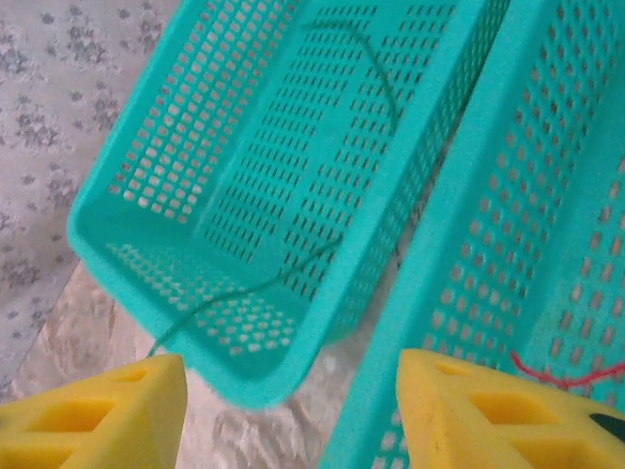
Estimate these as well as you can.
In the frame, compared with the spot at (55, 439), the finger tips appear higher.
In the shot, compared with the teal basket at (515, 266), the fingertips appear lower.
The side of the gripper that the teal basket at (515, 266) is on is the right.
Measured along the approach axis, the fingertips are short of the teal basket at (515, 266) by 11 cm.
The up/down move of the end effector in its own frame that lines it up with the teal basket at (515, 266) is 4 cm down.
